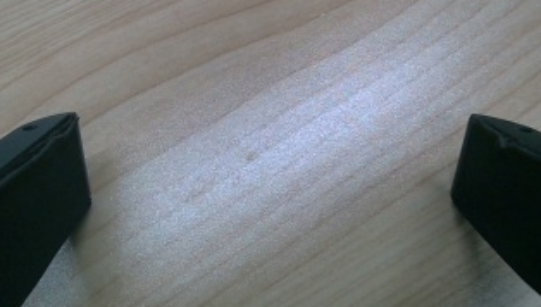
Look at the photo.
Prompt: Is the gap between the camera and pixel [328, 242] smaller than 22 cm?
Response: yes

Prompt: Report the depth value at pixel [242, 168]. Report lengths in cm. Roughly is fine.
Response: about 10 cm

Prompt: Pixel [38, 194] closer than pixel [354, 126]?
Response: yes

Prompt: How far off is pixel [190, 159] from whoever took this picture? Report lengths in cm. Roughly is fine.
Response: about 10 cm

